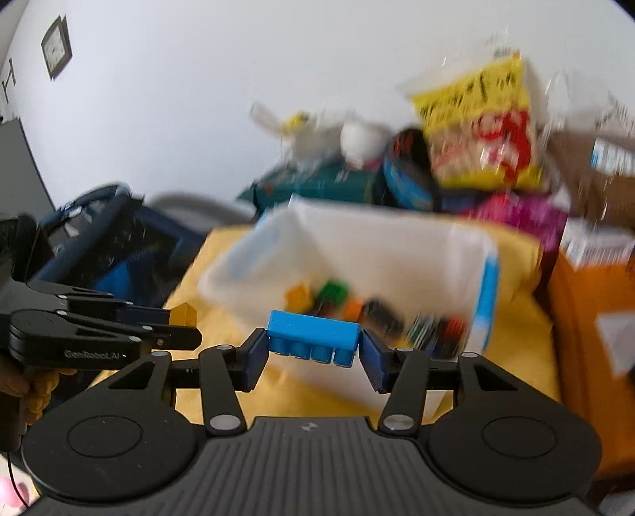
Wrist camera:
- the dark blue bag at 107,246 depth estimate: 58.4 centimetres
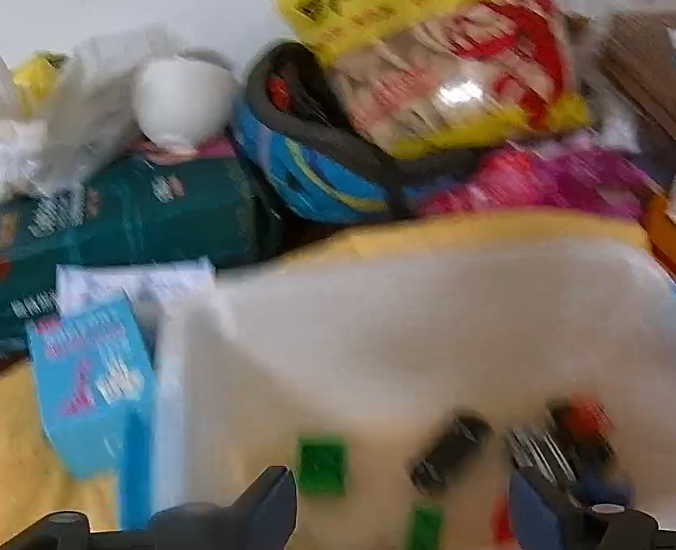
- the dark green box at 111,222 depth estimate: 46.5 centimetres
